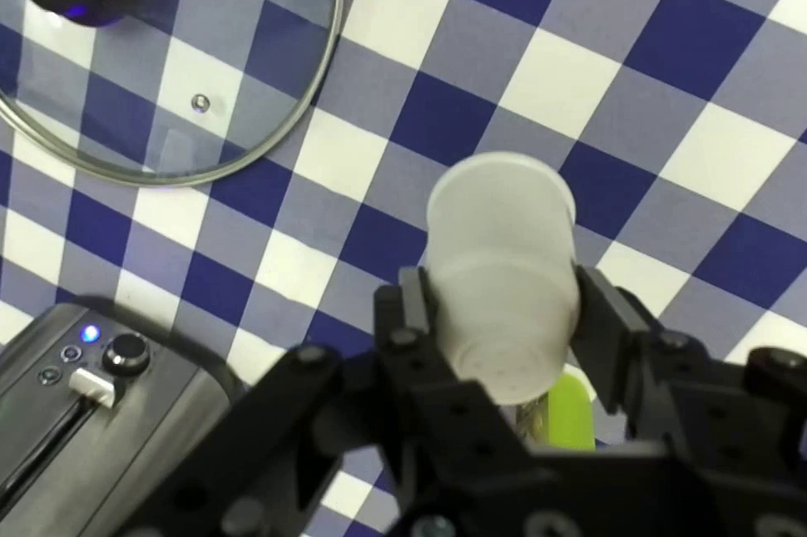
**What's the actual width across the salt cellar seen at 503,272?**
3.7 centimeters

**What's the depth of the salt cellar seen at 503,272 in this frame?**
14.8 centimeters

